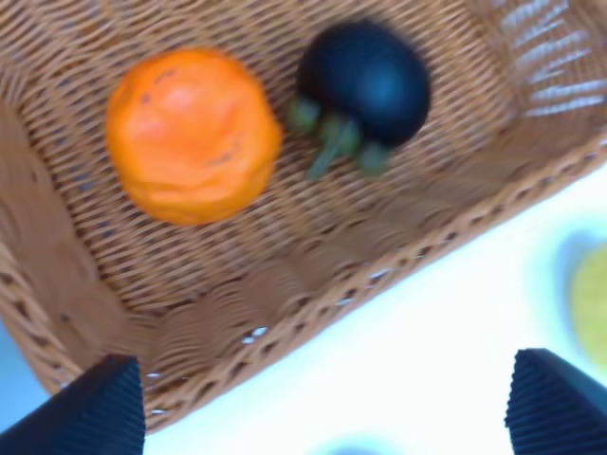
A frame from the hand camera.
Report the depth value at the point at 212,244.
Estimated at 0.293 metres.
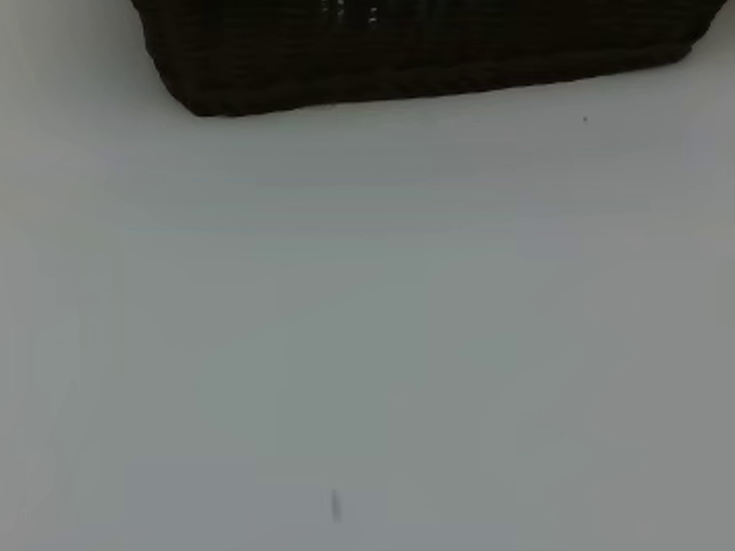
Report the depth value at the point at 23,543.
Estimated at 0.372 metres.
